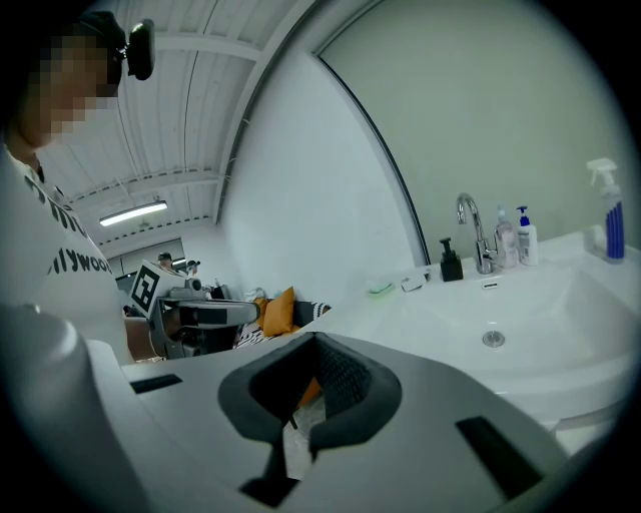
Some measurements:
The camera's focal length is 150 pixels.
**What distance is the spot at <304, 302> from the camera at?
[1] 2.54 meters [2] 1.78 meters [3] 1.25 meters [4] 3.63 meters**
3

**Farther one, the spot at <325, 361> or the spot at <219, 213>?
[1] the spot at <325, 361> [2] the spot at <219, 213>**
2

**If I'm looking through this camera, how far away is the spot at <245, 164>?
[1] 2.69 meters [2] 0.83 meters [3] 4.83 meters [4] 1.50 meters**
4

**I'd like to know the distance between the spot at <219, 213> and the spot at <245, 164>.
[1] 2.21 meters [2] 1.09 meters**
1

